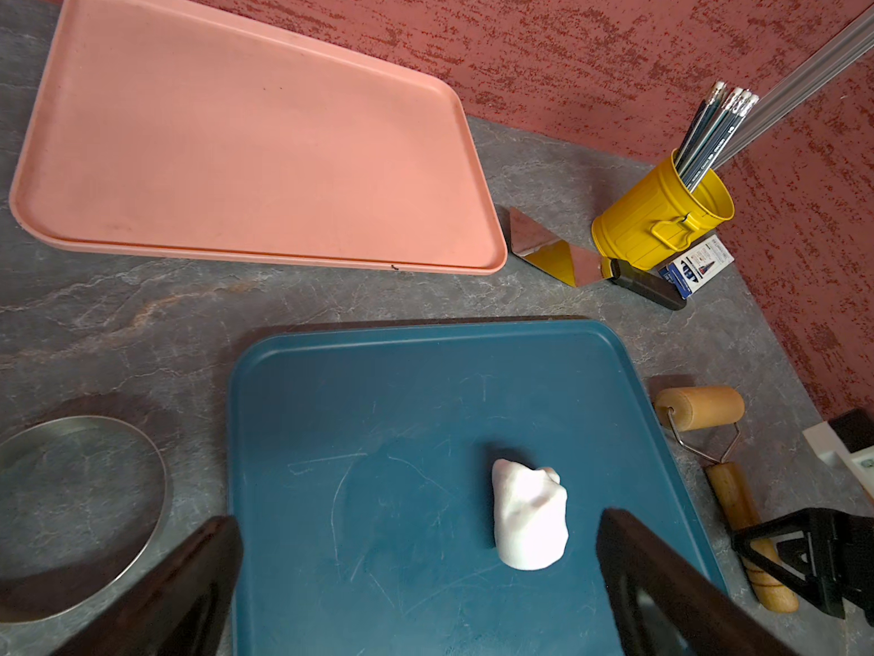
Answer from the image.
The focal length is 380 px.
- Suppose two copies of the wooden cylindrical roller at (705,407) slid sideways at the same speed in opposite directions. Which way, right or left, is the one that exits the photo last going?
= left
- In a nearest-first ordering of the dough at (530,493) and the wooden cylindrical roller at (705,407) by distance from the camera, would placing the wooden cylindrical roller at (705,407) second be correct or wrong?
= correct
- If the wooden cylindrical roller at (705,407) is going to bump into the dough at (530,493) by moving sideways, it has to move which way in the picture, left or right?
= left
